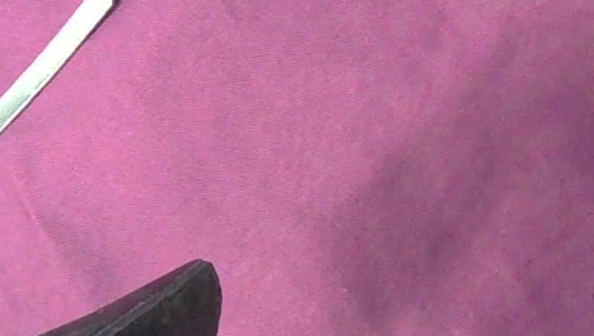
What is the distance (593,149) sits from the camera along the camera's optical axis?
0.197 metres

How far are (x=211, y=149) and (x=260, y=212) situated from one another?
1.12 inches

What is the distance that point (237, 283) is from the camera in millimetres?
234

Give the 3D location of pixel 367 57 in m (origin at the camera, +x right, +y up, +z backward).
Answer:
(0.024, 0.037, -0.223)

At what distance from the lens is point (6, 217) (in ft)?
0.867

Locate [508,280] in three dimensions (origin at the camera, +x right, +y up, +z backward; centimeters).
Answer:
(6.8, -3.6, -20.4)

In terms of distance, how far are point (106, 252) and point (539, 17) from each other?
6.71 inches

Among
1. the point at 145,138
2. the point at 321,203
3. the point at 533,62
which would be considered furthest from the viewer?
the point at 145,138

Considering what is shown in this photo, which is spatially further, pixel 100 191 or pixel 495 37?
pixel 100 191

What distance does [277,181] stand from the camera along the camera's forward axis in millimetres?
231

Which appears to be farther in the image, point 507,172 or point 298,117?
point 298,117

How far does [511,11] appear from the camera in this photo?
208mm

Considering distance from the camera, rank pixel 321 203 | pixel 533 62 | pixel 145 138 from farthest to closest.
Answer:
1. pixel 145 138
2. pixel 321 203
3. pixel 533 62

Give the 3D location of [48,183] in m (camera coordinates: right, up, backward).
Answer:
(-0.089, -0.006, -0.259)

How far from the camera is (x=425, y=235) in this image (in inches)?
8.40

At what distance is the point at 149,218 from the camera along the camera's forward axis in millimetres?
246

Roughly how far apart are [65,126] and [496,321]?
169mm

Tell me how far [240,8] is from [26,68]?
3.36 inches

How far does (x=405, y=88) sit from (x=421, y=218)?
0.043m

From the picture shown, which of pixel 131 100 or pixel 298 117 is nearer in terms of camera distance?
pixel 298 117

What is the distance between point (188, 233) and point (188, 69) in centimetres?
5.8

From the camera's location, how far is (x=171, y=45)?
24.6 cm

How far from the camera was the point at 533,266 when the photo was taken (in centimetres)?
20.2
